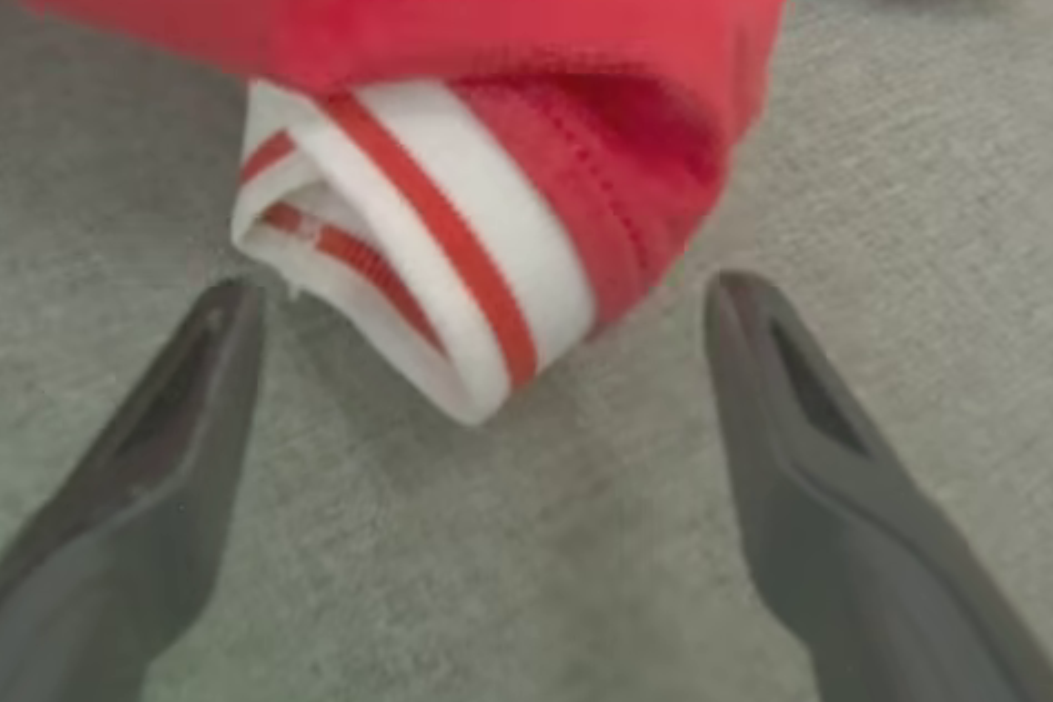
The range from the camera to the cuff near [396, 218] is 10 cm.
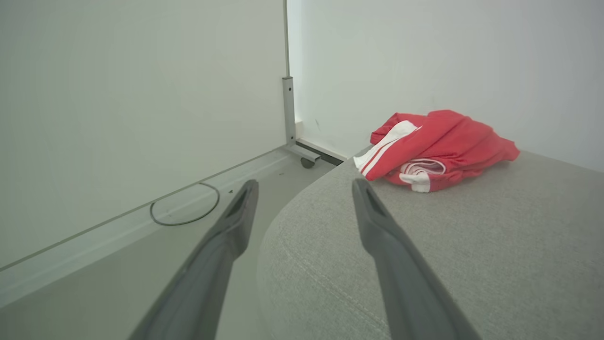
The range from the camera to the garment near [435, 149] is 32 cm.
